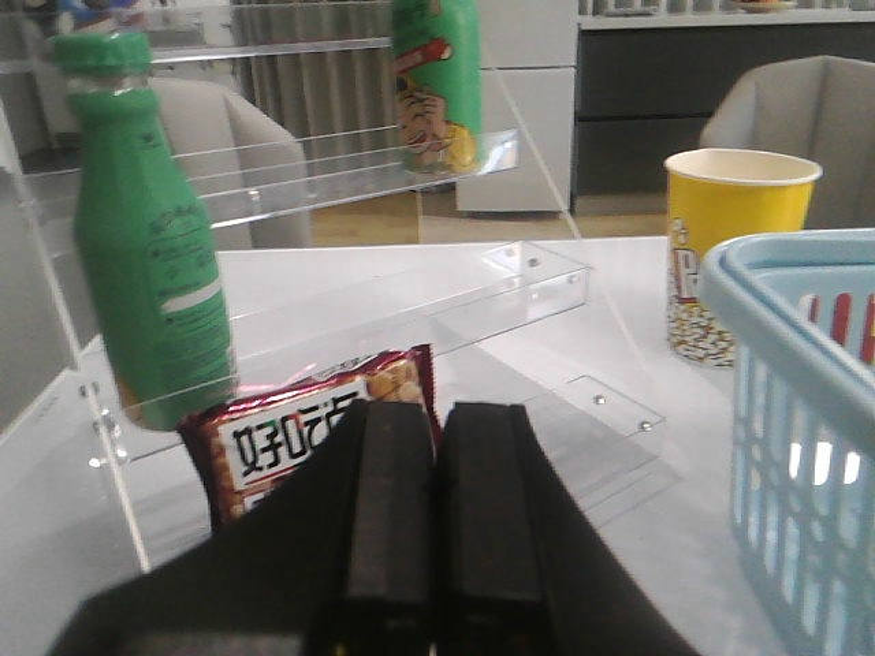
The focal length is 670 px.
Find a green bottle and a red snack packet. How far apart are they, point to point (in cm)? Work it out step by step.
Green bottle: at (141, 226), depth ≈ 32.4 cm
Red snack packet: at (248, 443), depth ≈ 33.6 cm
Offset in the image plane ≈ 11.7 cm
Depth offset = 33.6 − 32.4 = 1.2 cm
Straight-line distance = √(offset in the image plane² + depth offset²) = √(11.7² + 1.2²) = 11.8 cm
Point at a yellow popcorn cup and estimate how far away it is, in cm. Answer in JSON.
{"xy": [728, 192], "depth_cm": 53.7}
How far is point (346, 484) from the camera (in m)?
0.09
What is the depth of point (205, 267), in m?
0.35
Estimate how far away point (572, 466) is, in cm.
49.3
